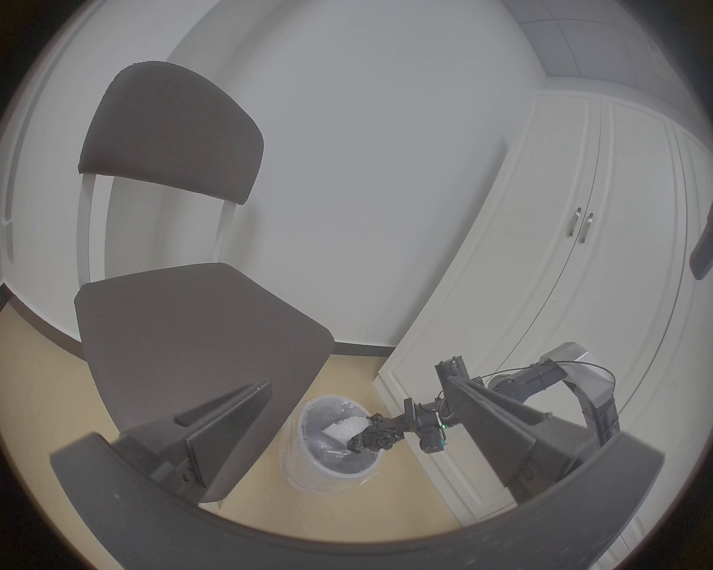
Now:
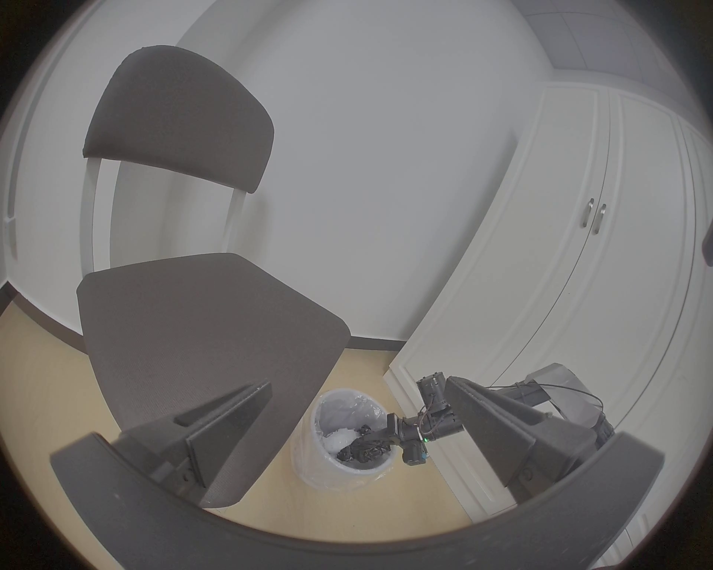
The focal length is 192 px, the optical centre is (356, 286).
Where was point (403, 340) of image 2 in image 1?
[392, 346]
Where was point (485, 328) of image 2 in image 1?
[470, 335]
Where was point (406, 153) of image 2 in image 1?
[394, 164]
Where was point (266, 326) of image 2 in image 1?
[254, 336]
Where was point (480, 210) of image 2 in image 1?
[468, 218]
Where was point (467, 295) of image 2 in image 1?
[453, 303]
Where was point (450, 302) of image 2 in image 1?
[437, 310]
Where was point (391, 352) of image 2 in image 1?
[381, 358]
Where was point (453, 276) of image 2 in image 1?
[440, 284]
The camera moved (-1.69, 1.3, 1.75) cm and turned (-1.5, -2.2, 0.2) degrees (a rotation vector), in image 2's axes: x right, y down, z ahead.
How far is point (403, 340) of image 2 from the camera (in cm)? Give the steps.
Match in image 1: (392, 346)
Lens distortion: small
With the camera's turn undone = (392, 346) rotated by (1.5, 2.2, -0.2) degrees = (400, 341)
Shift in x = 400 − 403 = -3 px, too small to triangulate
Estimated depth ≈ 119.9 cm
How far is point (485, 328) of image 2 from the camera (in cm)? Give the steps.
Match in image 1: (470, 335)
Lens distortion: too large to triangulate
Estimated depth ≈ 59.5 cm
